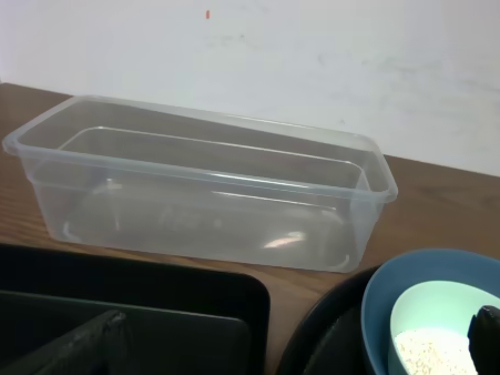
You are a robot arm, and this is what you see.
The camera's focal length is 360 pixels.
Distance of the black rectangular tray at (x=24, y=292) from the gripper fingertips? (Unit: cm)
~27.9cm
to reach the round black tray at (x=323, y=370) the gripper should move how much each direction in its frame
(Unit: cm)
1.6cm to the right; 15.3cm down; 10.9cm forward
In which lateral direction, left or right, does the bowl at (x=468, y=267) sit relative to the gripper?
right
The bowl at (x=468, y=267): still ahead of the fingertips after they advance 30cm in the direction they face? Write 1 for yes and 0 for no.
0
